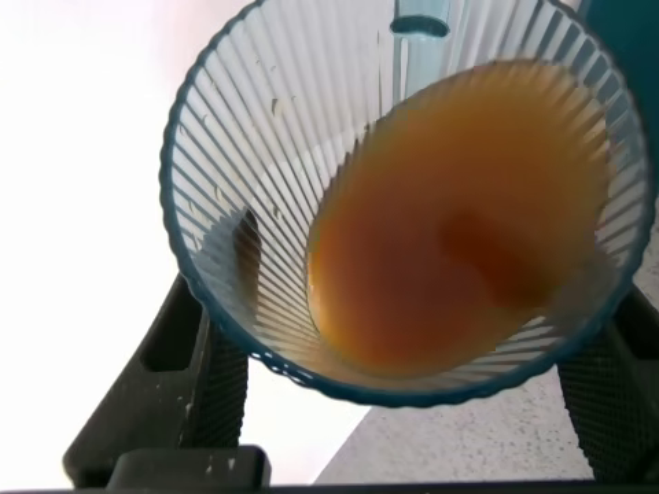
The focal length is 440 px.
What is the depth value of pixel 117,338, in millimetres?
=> 398 mm or so.
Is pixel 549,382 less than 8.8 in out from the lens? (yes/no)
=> No.
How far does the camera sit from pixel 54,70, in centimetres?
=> Maybe 27.3 cm.
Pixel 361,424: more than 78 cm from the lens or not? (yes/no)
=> No.
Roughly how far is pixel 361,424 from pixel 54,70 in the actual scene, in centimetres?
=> Just about 49.6 cm.
